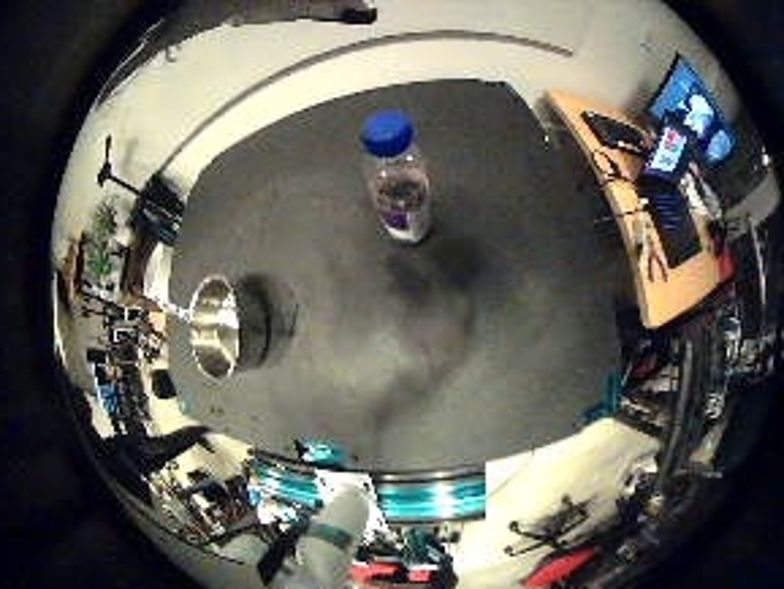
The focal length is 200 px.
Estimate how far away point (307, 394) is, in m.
0.295
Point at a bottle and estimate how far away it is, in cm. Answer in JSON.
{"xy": [397, 177], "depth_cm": 19.4}
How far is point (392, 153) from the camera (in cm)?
16.2
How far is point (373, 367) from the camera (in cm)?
32.0
